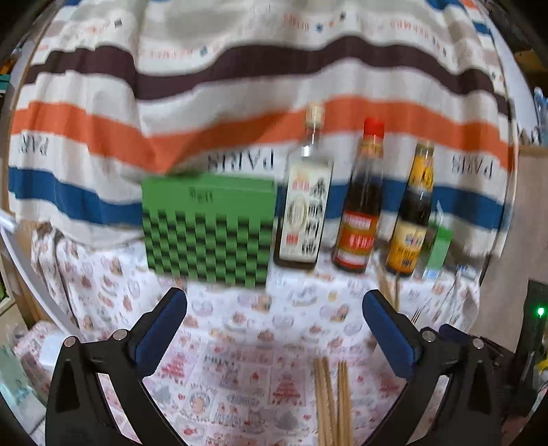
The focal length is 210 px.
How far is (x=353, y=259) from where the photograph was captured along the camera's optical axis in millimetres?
326

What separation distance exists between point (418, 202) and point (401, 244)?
7.9cm

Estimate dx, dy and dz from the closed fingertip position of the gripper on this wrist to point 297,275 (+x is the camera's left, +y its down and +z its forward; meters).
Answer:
(-0.038, 0.037, 0.185)

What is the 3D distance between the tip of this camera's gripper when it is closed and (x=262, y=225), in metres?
0.125

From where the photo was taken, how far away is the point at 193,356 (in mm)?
288

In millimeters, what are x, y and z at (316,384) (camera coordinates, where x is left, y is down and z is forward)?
(-69, 244, 261)

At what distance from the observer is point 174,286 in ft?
0.984

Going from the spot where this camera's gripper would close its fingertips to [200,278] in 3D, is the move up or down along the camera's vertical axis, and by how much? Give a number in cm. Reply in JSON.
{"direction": "down", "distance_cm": 3.3}

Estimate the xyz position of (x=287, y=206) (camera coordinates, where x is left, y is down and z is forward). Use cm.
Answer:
(-2.2, -3.2, 30.2)

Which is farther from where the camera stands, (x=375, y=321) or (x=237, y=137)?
(x=237, y=137)

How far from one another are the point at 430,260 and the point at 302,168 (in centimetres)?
30.3

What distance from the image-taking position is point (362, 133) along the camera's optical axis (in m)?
0.294

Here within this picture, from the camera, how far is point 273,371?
0.286m

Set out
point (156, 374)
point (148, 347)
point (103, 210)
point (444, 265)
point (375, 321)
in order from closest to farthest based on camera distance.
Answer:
point (148, 347) → point (375, 321) → point (156, 374) → point (103, 210) → point (444, 265)

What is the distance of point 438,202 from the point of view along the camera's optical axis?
0.336 meters

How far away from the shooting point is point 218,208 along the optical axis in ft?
0.790

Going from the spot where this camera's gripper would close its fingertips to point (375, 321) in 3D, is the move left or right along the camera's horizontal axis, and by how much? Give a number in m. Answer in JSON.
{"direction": "right", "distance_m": 0.052}

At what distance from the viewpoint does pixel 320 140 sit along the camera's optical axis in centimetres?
28.7

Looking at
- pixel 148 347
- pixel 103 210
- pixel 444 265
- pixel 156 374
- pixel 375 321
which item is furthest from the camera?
pixel 444 265

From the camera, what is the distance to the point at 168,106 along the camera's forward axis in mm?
260

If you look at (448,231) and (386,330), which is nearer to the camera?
(386,330)

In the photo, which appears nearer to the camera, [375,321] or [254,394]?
[375,321]

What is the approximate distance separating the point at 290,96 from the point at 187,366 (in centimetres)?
48.6

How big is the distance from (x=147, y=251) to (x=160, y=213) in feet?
0.210

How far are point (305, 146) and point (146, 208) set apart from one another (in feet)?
0.772

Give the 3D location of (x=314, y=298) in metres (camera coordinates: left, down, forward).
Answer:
(-0.065, 0.108, 0.311)

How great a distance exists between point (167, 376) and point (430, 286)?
1.604 ft
